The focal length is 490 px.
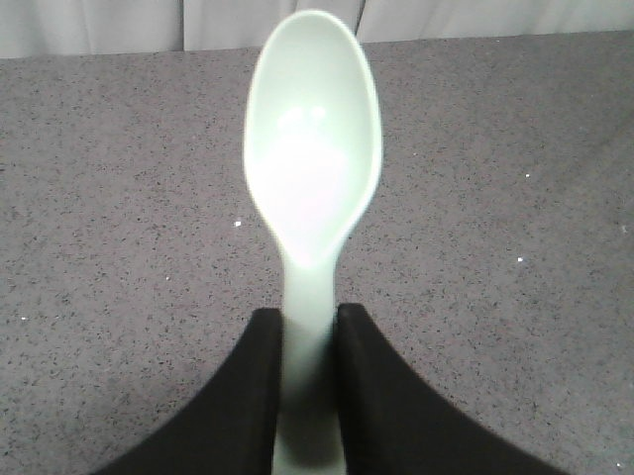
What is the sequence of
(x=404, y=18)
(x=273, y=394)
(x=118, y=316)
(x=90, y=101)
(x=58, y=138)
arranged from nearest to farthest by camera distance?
1. (x=273, y=394)
2. (x=118, y=316)
3. (x=58, y=138)
4. (x=90, y=101)
5. (x=404, y=18)

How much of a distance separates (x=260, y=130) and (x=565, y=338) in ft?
1.446

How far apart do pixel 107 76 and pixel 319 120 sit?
19.82 inches

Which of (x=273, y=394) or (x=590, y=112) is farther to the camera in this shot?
(x=590, y=112)

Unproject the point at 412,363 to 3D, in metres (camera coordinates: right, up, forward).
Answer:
(0.094, -0.129, 0.433)

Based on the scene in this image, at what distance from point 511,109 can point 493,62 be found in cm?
9.3

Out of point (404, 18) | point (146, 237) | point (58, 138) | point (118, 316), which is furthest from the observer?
point (404, 18)

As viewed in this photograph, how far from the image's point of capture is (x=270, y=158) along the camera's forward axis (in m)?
0.136

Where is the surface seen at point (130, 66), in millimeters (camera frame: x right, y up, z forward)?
(-205, 177, 581)

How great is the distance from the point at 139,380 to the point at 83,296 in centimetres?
8.9

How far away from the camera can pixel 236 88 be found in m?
0.590

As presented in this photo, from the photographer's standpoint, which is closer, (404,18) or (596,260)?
(596,260)

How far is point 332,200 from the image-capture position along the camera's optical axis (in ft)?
0.427

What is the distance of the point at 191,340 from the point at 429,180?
31.2 centimetres

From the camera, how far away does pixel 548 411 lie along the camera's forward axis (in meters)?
0.427

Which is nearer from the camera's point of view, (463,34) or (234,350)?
(234,350)

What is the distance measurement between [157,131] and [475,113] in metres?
0.393

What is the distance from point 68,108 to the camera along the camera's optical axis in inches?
20.97

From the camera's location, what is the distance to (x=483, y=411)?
0.419 meters

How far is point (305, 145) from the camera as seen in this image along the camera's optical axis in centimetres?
13.7

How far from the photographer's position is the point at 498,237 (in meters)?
0.526

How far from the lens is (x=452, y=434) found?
68 millimetres

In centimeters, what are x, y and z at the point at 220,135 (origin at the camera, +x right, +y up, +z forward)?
(-9.4, 9.1, 54.7)
